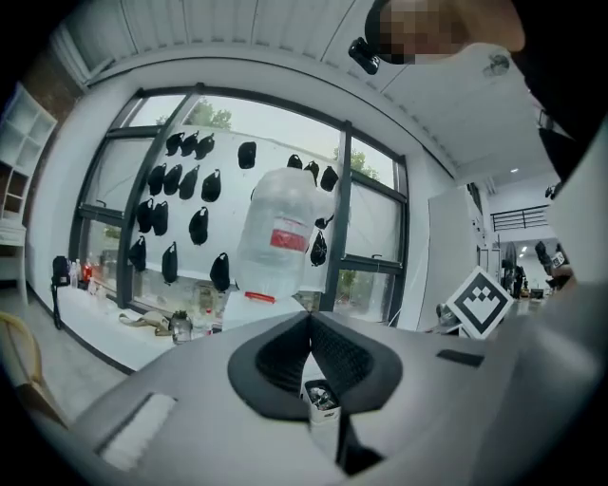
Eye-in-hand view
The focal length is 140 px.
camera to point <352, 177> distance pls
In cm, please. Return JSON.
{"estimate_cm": 126.1}

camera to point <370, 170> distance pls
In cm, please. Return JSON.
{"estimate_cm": 145.3}

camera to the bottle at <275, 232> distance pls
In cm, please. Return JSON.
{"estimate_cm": 45.8}

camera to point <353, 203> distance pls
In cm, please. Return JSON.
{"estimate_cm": 128.1}

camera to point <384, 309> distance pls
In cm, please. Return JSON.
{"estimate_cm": 146.9}

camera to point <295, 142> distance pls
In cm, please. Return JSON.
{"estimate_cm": 117.8}

